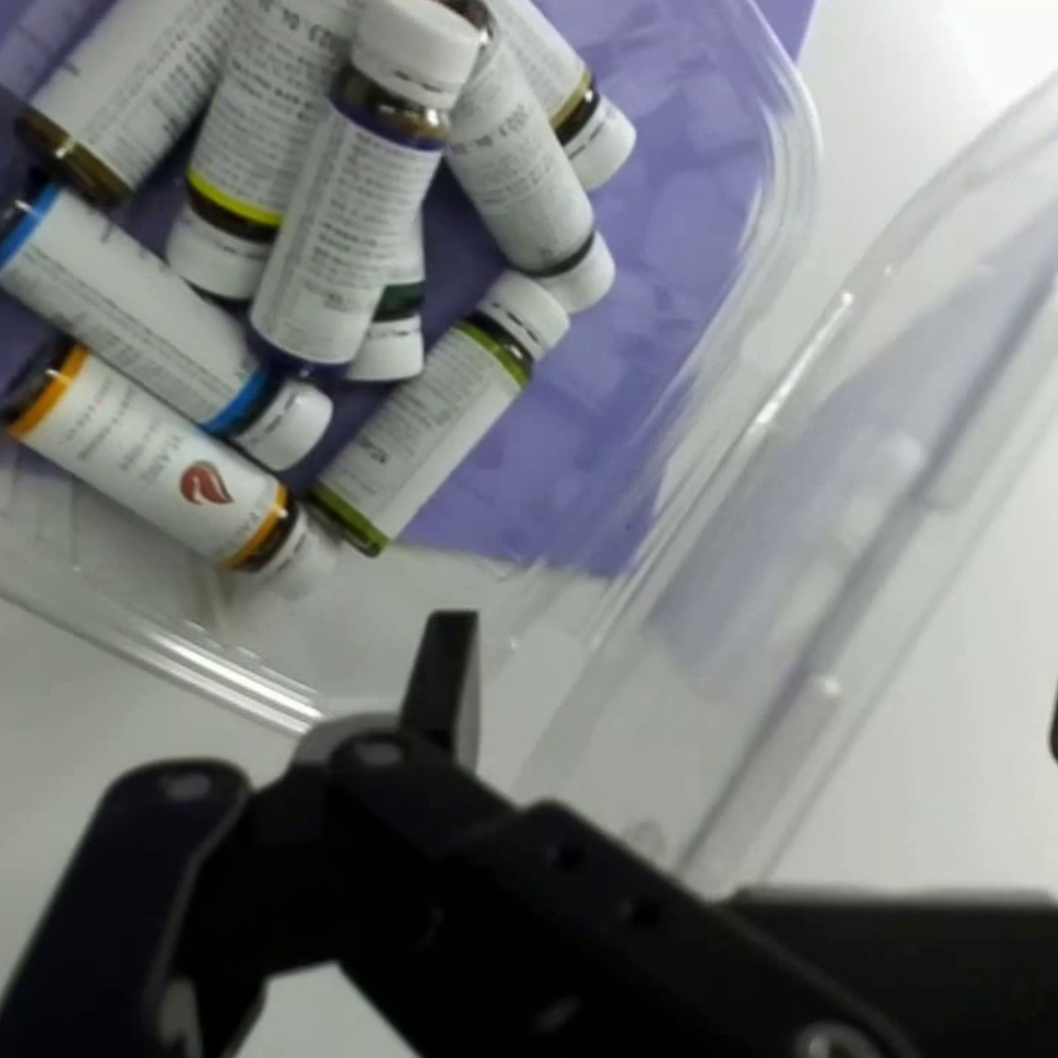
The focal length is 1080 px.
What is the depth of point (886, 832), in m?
0.438
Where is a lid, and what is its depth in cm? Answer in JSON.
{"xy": [218, 259], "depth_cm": 22.6}
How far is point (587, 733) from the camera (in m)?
0.343
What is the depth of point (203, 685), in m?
0.274
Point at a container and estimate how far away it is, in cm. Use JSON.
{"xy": [701, 619], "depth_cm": 35.3}
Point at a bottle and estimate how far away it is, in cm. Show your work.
Pixel: (387, 472)
Opposite edges: (339, 526), (548, 293)
Span in the image = √((548 − 339)² + (526 − 293)²) = 313 px
True span ≈ 7.7 cm
Depth = focal length × true span / span in the image = 1080 × 7.7 / 313 = 26.6 cm
